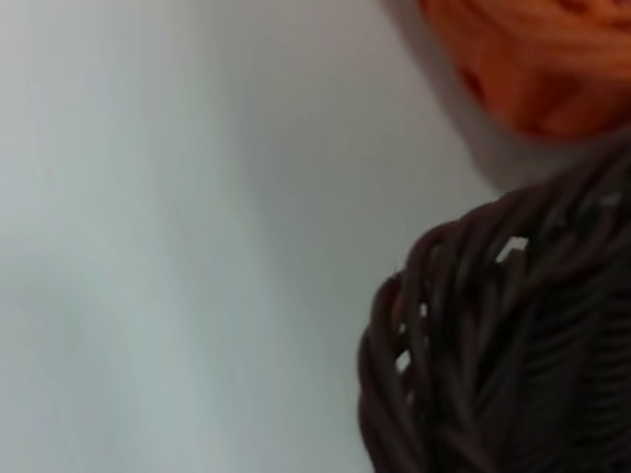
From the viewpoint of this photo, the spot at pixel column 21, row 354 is 10 inches away.
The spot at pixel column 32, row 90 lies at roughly 11 inches from the camera.
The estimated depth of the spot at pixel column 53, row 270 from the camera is 11 inches.
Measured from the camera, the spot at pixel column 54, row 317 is 10 inches away.
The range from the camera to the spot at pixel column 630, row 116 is 10 inches.
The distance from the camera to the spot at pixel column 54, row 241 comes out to 11 inches.
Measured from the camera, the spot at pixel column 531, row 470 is 10 inches away.
